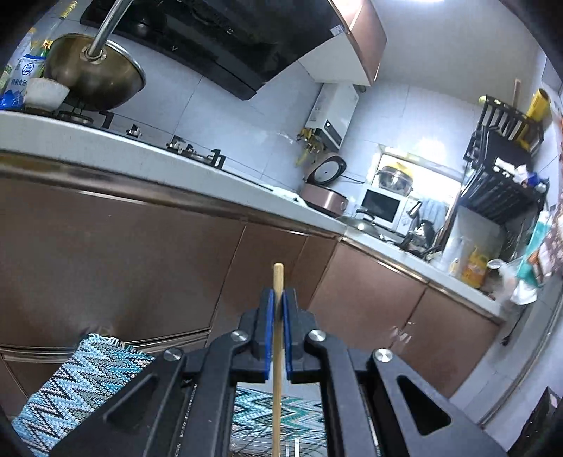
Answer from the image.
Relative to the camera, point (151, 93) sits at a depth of 58.8cm.
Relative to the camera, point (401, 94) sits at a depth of 128.5cm.
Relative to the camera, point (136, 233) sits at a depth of 28.6cm.
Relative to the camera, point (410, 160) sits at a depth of 132.0cm.
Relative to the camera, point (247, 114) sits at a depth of 96.7cm.
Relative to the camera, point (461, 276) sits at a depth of 95.6cm.
